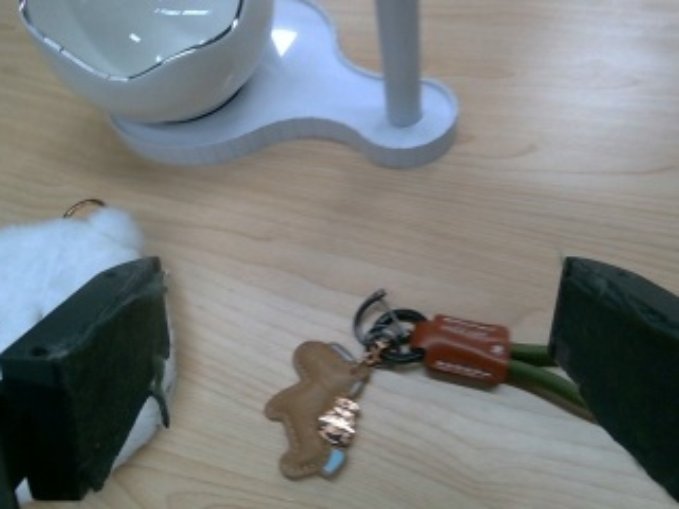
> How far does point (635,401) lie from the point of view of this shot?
7.3 centimeters
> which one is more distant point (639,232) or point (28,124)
point (28,124)
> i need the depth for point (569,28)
29.9 centimeters
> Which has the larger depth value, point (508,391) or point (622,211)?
point (622,211)
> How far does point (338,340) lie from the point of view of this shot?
21.0 centimeters
